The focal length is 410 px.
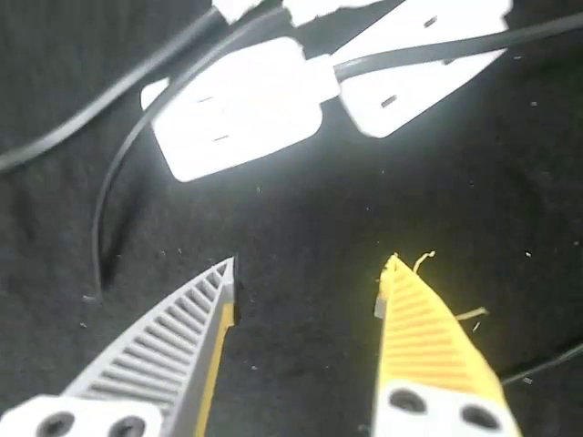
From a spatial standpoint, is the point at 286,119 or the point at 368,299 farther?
the point at 368,299

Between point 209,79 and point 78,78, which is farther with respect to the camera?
point 78,78

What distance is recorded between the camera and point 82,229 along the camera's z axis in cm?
15.7

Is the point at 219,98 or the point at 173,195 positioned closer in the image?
the point at 219,98

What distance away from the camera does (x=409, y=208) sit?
0.511ft

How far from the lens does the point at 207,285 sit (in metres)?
0.113

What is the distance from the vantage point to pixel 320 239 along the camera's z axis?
159mm

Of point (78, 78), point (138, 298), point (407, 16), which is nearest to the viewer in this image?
point (407, 16)

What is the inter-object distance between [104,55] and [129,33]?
0.012m

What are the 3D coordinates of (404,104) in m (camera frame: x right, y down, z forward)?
(0.037, -0.032, 0.124)

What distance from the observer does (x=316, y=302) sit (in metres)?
0.165

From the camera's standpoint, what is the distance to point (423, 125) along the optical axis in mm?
148

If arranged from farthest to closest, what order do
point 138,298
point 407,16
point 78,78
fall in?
point 138,298, point 78,78, point 407,16

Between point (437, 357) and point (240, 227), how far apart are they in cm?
8.8

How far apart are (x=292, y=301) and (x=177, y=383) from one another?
0.285ft

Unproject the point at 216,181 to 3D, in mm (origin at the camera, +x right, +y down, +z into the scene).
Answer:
(-24, -11, 153)

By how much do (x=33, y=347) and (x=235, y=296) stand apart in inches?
4.25

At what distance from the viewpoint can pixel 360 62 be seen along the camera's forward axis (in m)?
0.117

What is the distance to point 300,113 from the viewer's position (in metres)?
0.122

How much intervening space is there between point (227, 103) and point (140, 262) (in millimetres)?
75

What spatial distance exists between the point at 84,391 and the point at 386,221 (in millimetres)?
114

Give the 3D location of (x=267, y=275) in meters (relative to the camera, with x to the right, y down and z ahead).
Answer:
(-0.005, 0.025, 0.162)

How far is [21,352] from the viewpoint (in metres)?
0.171
